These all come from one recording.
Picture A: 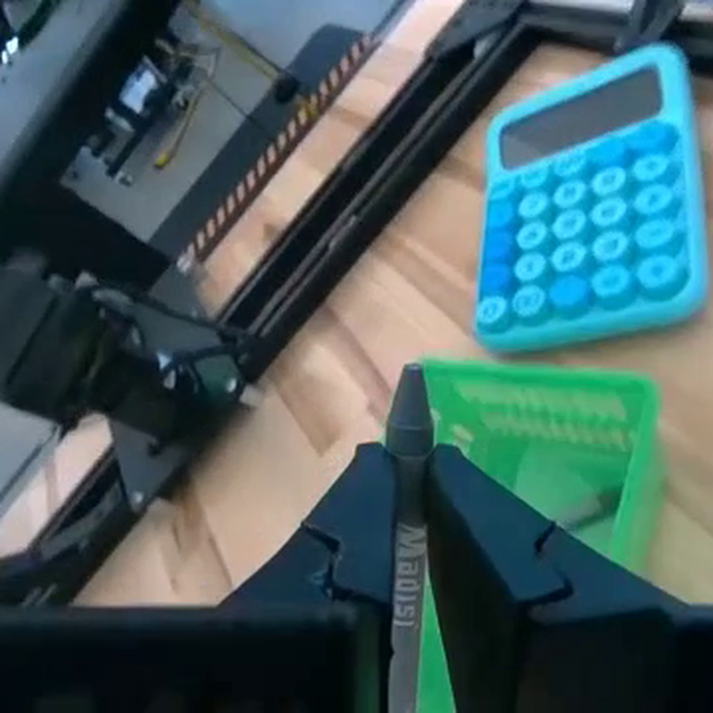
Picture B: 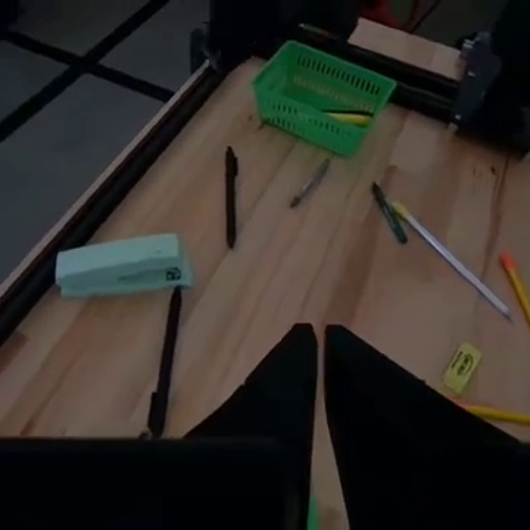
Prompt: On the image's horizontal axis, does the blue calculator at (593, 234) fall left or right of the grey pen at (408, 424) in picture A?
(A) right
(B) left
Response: (A) right

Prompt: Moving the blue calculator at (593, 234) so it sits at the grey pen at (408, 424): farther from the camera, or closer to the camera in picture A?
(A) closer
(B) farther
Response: (A) closer

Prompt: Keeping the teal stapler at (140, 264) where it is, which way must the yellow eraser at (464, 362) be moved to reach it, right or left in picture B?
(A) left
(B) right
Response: (A) left

